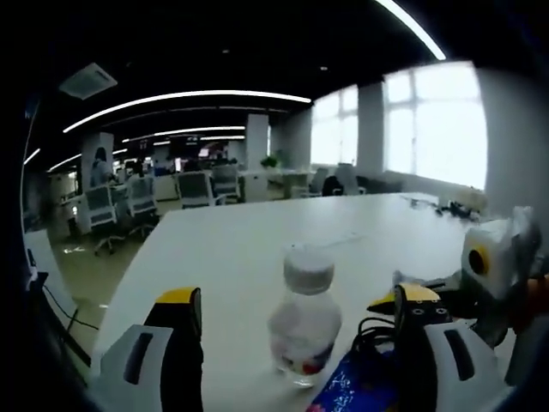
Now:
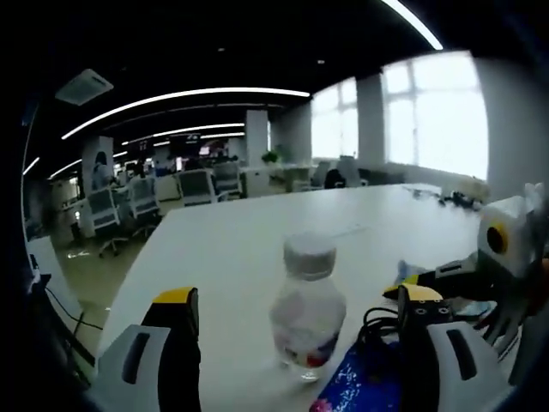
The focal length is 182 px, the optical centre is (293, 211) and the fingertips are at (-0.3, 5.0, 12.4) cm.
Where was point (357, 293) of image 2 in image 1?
[353, 302]
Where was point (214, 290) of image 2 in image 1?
[215, 293]
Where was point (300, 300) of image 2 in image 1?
[297, 310]
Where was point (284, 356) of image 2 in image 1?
[280, 363]
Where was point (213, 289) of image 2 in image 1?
[213, 292]
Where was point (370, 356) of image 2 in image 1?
[363, 364]
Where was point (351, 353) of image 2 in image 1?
[345, 361]
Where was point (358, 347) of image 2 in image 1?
[352, 355]
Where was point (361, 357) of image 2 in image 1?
[355, 365]
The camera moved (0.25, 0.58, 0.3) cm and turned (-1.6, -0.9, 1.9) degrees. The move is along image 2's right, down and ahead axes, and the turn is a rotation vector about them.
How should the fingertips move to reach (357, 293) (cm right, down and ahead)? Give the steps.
Same point in image 1: (353, 302)
Lens distortion: too large to triangulate
Depth ≈ 28.5 cm
Right of the camera ≈ 11.3 cm
Down from the camera ≈ 14.6 cm
Offset = (right, down, depth) - fingertips = (11.3, 14.6, 28.5) - (-0.3, 5.0, 12.4) = (11.6, 9.6, 16.1) cm
Would the fingertips close on that exact spot? no
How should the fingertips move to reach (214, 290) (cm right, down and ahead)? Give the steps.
Same point in image 1: (215, 293)
Lens distortion: too large to triangulate
Depth ≈ 29.6 cm
Right of the camera ≈ -14.7 cm
Down from the camera ≈ 14.8 cm
Offset = (right, down, depth) - fingertips = (-14.7, 14.8, 29.6) - (-0.3, 5.0, 12.4) = (-14.4, 9.8, 17.2) cm
Would the fingertips close on that exact spot? no
